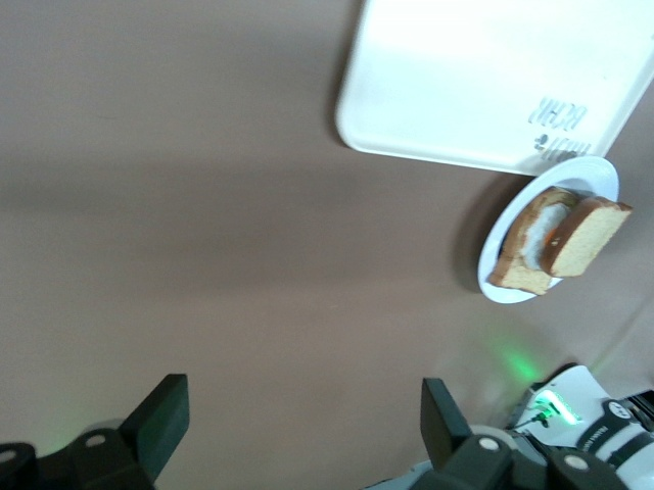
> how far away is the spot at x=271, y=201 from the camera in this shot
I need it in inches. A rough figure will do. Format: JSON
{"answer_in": 14}
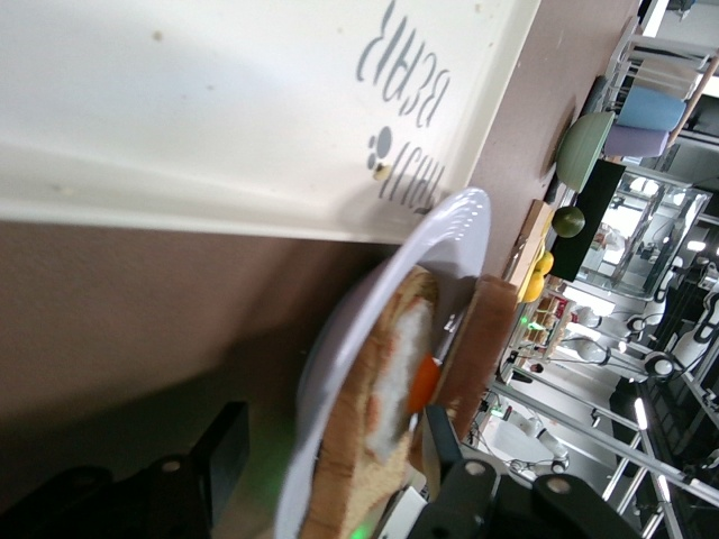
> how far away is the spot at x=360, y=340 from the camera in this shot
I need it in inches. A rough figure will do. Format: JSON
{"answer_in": 6}
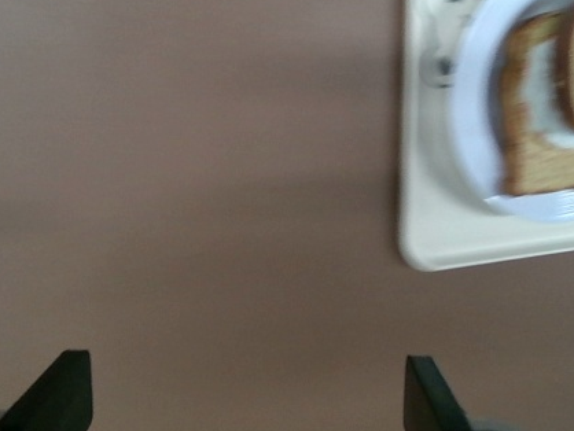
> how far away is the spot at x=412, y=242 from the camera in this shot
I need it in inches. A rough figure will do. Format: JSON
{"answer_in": 18}
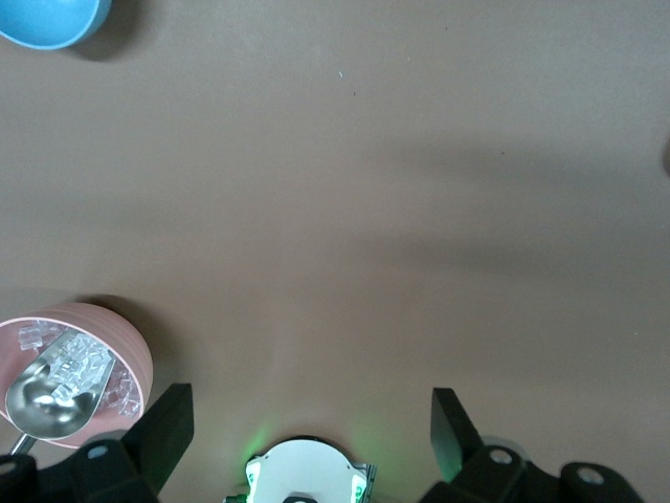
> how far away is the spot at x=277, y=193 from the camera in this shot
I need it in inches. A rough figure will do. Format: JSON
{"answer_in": 18}
